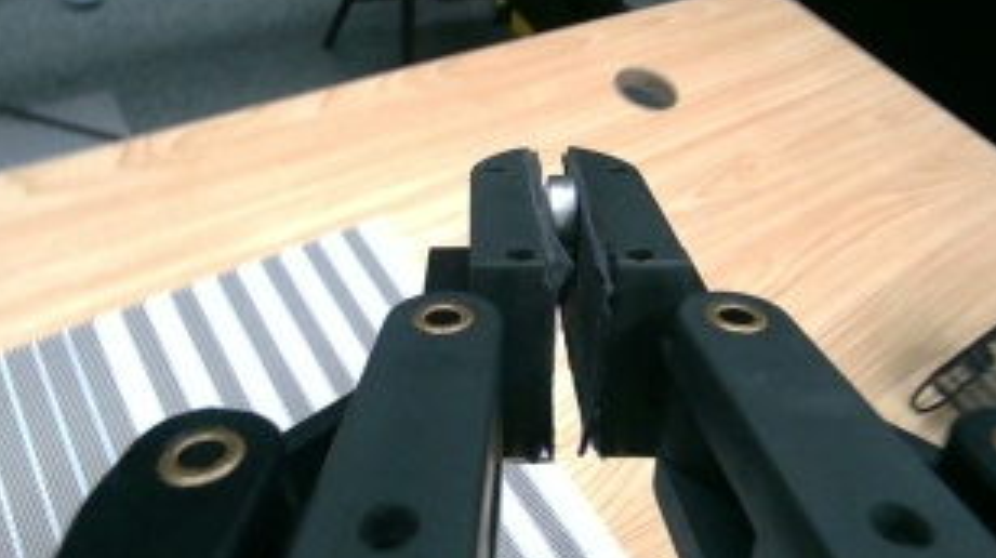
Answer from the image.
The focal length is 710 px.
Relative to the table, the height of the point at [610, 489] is 0 mm.
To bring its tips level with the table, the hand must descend 229 mm.
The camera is 305 mm above the table.
